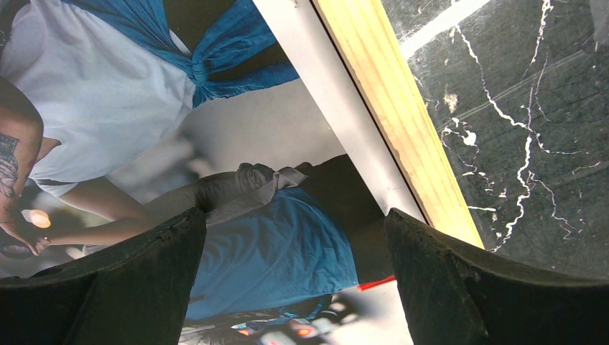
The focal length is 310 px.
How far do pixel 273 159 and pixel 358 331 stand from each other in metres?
0.141

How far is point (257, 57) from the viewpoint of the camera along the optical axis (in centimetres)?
11.4

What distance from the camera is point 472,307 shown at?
75mm

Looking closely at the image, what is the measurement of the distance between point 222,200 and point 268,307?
0.083 meters

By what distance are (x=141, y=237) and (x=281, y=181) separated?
6.2 centimetres

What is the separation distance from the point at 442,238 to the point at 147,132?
0.119 m

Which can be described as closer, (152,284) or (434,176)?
(152,284)

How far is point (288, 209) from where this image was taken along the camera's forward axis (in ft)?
0.498

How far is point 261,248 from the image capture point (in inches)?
6.43

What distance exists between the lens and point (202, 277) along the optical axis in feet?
0.565

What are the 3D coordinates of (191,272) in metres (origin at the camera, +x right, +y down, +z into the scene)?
(-0.045, 0.041, 0.130)

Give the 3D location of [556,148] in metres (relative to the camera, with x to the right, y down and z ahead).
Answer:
(0.123, -0.013, 0.146)

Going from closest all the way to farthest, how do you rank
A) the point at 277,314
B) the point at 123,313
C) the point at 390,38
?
the point at 123,313, the point at 390,38, the point at 277,314

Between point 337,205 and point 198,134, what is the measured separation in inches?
2.86

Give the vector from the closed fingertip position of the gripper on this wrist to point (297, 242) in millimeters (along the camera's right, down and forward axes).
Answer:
(2, 17, 14)

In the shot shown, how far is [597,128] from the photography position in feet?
0.466

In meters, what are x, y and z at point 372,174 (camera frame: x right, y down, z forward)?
(0.034, -0.001, 0.144)

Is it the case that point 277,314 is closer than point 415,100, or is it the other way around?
point 415,100

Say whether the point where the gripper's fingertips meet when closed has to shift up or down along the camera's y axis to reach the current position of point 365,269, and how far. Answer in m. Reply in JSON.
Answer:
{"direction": "down", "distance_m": 0.036}

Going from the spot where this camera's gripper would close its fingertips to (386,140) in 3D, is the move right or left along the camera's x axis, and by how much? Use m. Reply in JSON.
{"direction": "right", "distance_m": 0.041}

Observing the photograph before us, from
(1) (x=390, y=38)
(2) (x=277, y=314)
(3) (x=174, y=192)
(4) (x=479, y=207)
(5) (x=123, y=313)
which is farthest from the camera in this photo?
(2) (x=277, y=314)

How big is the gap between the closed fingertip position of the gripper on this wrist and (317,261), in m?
0.038

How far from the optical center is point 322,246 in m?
0.165

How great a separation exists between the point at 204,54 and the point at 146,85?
0.025 meters

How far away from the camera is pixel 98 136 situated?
0.126m

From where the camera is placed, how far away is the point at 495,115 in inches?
5.32

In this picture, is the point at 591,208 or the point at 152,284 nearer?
the point at 152,284
